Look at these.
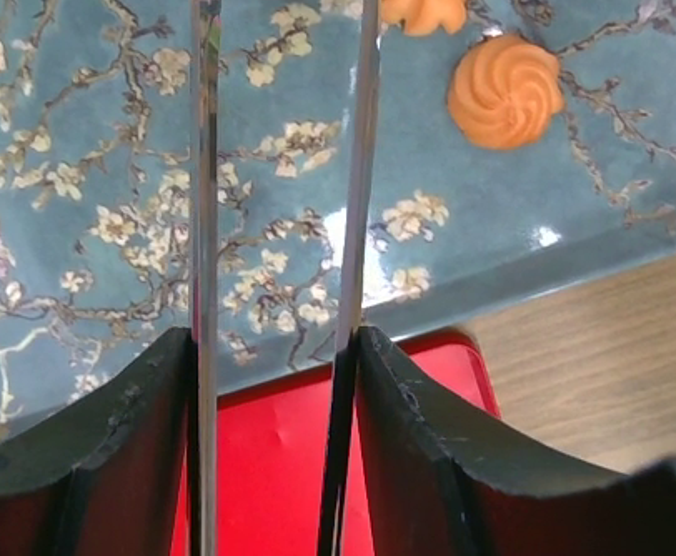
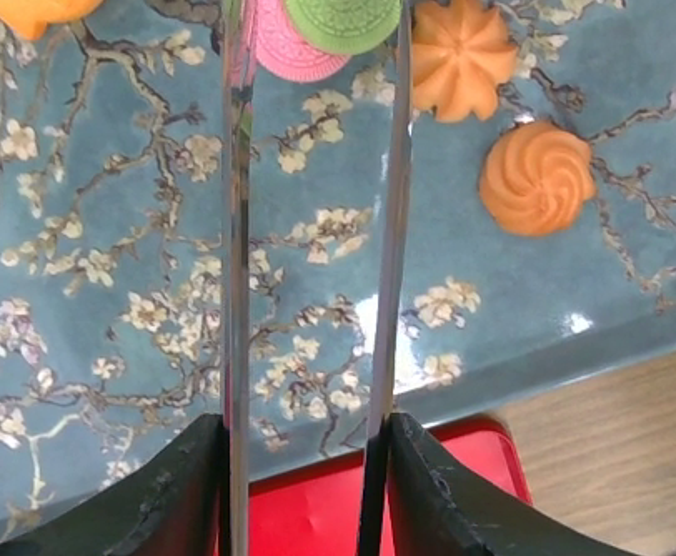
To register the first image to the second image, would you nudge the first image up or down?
down
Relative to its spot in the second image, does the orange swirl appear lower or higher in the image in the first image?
higher
